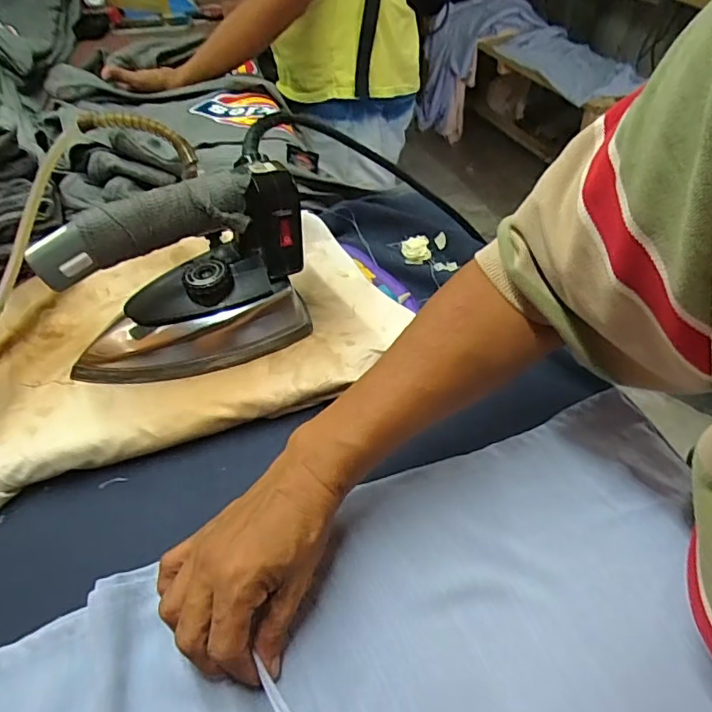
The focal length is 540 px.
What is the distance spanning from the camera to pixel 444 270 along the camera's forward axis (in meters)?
0.535

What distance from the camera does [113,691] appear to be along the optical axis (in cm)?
30.2

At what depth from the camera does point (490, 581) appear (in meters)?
0.339

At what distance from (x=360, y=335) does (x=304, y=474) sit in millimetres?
169

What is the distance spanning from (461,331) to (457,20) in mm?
2339

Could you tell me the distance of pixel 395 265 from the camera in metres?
0.550

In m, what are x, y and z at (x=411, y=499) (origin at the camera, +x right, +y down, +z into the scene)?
(0.039, 0.101, 0.379)

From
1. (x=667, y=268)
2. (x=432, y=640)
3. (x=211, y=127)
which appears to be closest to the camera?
(x=667, y=268)

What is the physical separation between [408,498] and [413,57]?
2.667ft

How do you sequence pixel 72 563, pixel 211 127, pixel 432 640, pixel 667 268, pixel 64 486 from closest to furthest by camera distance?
pixel 667 268 → pixel 432 640 → pixel 72 563 → pixel 64 486 → pixel 211 127

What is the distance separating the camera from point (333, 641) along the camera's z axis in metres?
0.315

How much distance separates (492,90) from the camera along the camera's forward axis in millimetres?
2342

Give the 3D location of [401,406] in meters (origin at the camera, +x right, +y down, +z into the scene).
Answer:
(0.028, 0.031, 0.327)

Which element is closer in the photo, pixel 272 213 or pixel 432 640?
pixel 432 640

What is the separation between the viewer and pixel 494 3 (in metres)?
2.227

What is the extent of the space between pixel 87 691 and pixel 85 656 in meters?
0.019

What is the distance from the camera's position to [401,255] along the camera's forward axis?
0.561m

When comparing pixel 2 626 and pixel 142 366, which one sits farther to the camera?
pixel 142 366

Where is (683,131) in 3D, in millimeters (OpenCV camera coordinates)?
(123, -84, 202)

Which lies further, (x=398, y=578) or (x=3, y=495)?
(x=3, y=495)

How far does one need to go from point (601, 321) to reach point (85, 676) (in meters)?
0.349

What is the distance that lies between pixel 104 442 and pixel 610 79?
73.90 inches

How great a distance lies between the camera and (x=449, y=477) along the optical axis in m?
0.389
